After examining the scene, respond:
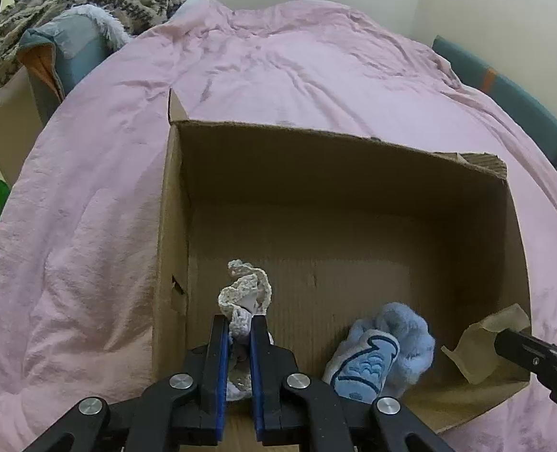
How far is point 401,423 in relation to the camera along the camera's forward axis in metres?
0.054

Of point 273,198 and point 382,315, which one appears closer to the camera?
point 382,315

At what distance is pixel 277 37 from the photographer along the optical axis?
1027 mm

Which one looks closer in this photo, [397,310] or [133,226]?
[397,310]

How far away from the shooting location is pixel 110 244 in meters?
0.255

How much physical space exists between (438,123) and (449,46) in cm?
90.1

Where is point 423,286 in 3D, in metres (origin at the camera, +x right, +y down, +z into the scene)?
(0.149, 0.058, 0.270)

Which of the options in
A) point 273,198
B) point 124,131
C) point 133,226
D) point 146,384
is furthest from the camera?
point 124,131

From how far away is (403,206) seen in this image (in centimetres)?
27.0

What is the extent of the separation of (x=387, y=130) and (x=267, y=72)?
0.364 meters

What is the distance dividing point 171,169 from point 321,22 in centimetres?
139.8

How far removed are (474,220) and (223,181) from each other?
248mm

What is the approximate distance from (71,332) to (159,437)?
22.0 centimetres

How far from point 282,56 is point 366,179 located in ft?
2.674

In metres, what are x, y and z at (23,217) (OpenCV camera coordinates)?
(-0.272, -0.014, 0.229)

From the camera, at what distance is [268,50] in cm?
87.8

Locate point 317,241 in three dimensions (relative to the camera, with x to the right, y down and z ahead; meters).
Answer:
(0.035, 0.013, 0.262)

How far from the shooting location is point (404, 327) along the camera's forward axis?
0.199 meters

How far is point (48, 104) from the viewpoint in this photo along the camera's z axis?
0.341 m

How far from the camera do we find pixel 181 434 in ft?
0.184

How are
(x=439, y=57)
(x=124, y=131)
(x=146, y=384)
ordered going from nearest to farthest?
1. (x=146, y=384)
2. (x=124, y=131)
3. (x=439, y=57)

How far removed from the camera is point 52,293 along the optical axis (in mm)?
210

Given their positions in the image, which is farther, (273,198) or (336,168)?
(273,198)
